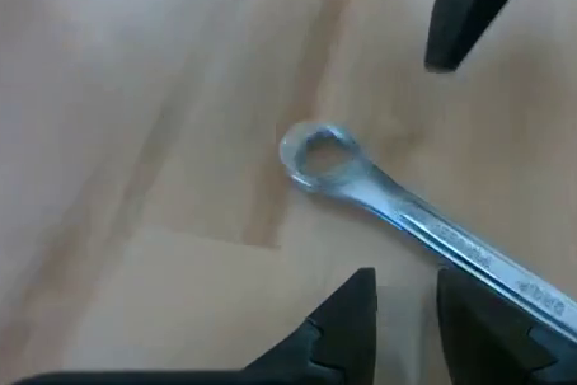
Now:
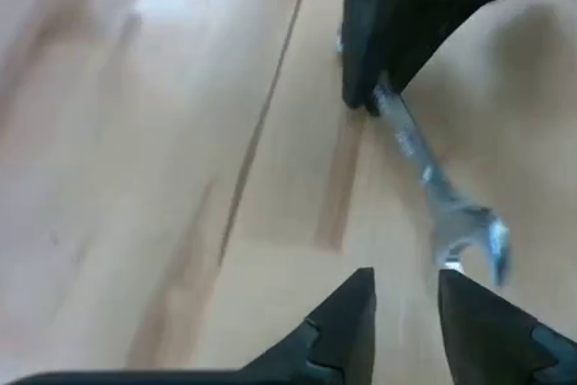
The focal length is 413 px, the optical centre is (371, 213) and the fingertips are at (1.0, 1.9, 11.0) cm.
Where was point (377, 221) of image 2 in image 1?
[324, 220]
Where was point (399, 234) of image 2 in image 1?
[353, 234]
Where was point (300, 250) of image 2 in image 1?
[222, 246]
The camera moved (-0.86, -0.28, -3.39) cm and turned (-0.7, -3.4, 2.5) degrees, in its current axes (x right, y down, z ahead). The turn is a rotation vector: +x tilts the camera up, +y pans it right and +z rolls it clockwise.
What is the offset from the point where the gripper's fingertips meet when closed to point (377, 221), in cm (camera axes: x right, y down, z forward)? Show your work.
Same point in image 1: (324, 220)
Lens distortion: small
Corrected for the turn = (324, 220) rotated by (0.7, 3.4, -2.5) degrees = (349, 216)
Disparity in x = 349 - 377 = -28 px
Pixels from centre = 349 - 371 = -22 px
Depth = (focal length * move right - pixels from centre * move ahead) / disparity = (413 * (-0.86) - (-22) * (-3.39)) / (-28) = (-355.18 - 74.58) / (-28) = -429.76 / (-28) = 15.3 cm
Right of the camera = (x - centre x) * depth / focal length = (377 - 371) * 15.3 / 413 = 0.2 cm
Down from the camera = (y - centre y) * depth / focal length = (221 - 213) * 15.3 / 413 = 0.3 cm
Offset = (right, down, depth) - fingertips = (0.2, 0.3, 15.3) - (1.0, 1.9, 11.0) = (-0.8, -1.6, 4.3) cm
If I closed now, would that point be between the fingertips? no
